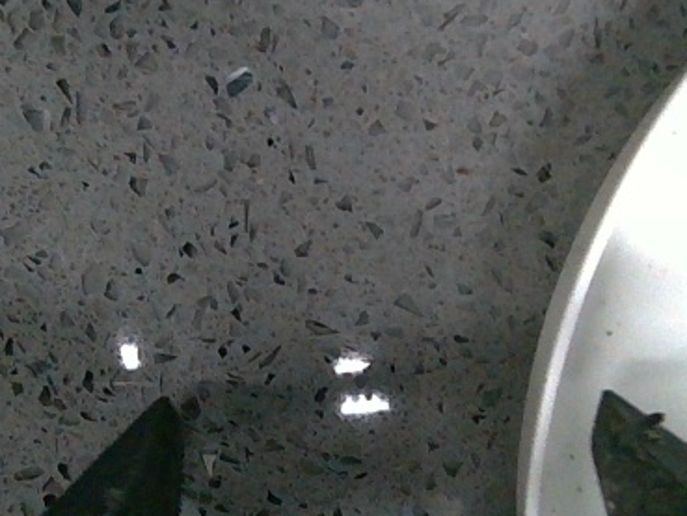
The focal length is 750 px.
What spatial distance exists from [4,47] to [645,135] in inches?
3.14

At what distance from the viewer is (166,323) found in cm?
9.6

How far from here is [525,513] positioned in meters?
0.095

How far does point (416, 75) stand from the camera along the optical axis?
101 mm

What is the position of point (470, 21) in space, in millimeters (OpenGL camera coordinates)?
(17, 32, -102)

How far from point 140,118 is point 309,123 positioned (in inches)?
0.86

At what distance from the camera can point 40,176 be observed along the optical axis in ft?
0.302

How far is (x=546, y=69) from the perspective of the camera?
0.104 m

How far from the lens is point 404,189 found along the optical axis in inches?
3.99

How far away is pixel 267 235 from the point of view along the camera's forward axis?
9.8cm

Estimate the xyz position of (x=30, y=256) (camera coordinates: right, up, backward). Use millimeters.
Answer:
(-40, 0, -92)

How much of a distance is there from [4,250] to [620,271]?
0.271 feet

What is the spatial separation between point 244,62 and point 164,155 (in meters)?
0.016

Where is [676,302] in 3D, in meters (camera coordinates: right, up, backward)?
(0.048, -0.006, -0.108)

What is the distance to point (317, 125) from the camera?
0.099m

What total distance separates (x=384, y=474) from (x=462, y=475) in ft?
0.037

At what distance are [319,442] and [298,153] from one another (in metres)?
0.039

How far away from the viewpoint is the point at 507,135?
0.340 feet
